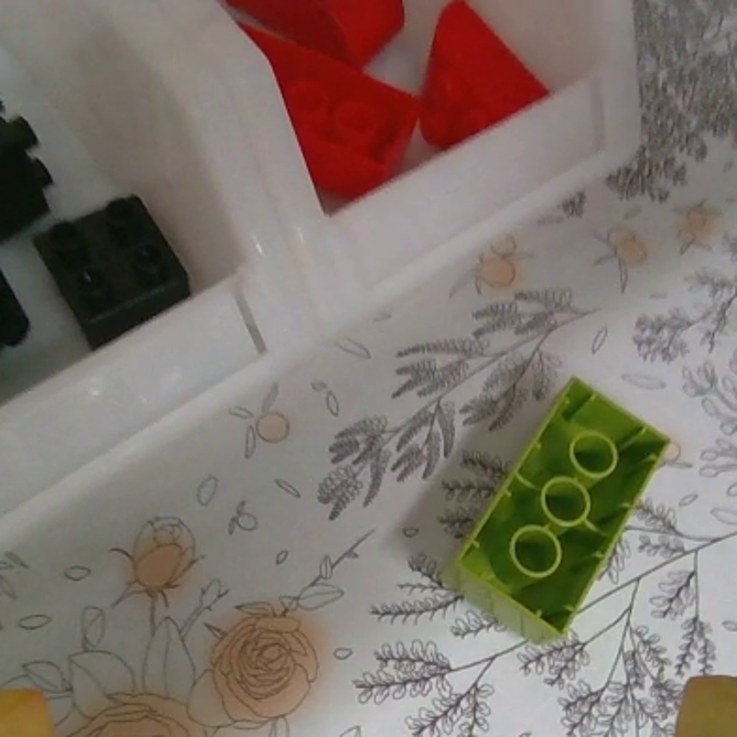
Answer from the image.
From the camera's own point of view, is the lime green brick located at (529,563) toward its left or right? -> Right.
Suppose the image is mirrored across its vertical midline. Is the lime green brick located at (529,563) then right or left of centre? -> Left.
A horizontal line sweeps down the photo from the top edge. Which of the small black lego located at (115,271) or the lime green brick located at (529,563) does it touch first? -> The small black lego.
